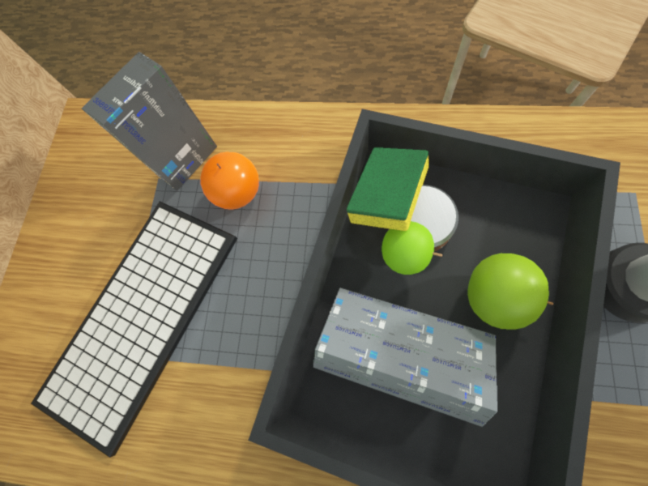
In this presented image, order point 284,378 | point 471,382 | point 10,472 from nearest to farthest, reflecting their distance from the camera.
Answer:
point 471,382 < point 284,378 < point 10,472

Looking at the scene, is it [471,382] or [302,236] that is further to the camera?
[302,236]

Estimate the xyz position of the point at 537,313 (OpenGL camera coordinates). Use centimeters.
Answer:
(21.9, -7.2, -37.1)

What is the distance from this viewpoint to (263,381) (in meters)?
0.446

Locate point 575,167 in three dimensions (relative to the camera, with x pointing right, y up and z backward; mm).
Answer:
(289, 87, -417)

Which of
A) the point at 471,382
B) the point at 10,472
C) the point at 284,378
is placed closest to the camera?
the point at 471,382

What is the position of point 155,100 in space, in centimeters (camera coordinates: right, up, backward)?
(-19.4, 16.4, -41.7)

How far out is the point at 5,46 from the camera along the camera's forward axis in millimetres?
506

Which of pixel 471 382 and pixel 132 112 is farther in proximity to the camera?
pixel 132 112

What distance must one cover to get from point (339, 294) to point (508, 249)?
0.224 metres

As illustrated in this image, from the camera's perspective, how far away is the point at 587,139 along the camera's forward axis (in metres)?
0.497

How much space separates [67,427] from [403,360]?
0.412 m

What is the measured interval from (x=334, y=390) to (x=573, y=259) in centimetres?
31.8

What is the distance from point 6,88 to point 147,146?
0.854ft

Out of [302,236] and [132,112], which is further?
[302,236]

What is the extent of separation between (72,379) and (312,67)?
157.0 centimetres

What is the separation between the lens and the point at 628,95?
145.5 centimetres

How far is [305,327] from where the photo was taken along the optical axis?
16.76 inches

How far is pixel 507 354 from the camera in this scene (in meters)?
0.425

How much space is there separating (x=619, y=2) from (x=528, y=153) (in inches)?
41.54

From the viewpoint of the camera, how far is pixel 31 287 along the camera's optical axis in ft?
1.694

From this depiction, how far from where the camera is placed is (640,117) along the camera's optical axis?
498 mm

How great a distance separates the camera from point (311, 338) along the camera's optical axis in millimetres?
453
